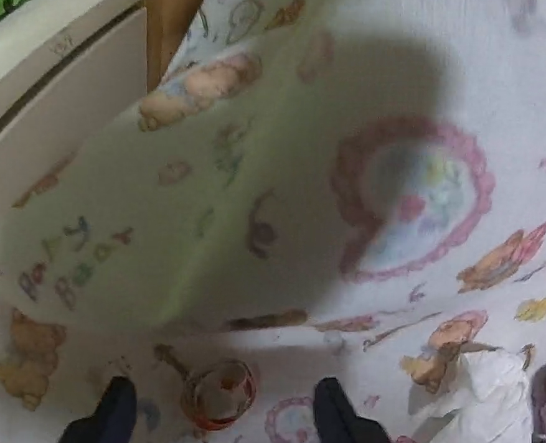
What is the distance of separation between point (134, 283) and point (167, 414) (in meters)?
0.066

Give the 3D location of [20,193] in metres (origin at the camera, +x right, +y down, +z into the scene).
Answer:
(-0.175, -0.026, 0.227)

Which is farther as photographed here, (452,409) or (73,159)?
(452,409)

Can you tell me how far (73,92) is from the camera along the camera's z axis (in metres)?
0.252

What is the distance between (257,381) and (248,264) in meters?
0.085

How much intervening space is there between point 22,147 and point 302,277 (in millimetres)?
233

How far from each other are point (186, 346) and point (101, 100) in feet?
0.827

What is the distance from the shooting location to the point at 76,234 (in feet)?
0.299

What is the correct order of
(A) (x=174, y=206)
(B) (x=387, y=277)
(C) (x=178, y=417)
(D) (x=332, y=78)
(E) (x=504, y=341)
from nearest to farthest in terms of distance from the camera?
(D) (x=332, y=78)
(B) (x=387, y=277)
(A) (x=174, y=206)
(C) (x=178, y=417)
(E) (x=504, y=341)

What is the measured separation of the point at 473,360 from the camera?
0.438ft

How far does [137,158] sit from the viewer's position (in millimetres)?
107

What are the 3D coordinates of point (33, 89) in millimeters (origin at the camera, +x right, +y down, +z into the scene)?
(-153, -95, 208)

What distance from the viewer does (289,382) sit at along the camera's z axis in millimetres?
134

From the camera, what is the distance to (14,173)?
0.215 m

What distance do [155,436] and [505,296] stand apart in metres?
0.141

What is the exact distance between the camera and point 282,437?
0.124m

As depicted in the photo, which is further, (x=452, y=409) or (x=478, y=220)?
(x=452, y=409)

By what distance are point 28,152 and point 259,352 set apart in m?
0.210

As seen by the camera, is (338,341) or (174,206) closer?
(174,206)

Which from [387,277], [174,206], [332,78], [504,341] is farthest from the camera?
[504,341]

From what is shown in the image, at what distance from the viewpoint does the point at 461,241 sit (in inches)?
2.78

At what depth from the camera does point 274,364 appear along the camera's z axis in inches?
5.28

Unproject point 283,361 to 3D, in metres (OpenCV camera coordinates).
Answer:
(0.005, 0.051, 0.134)
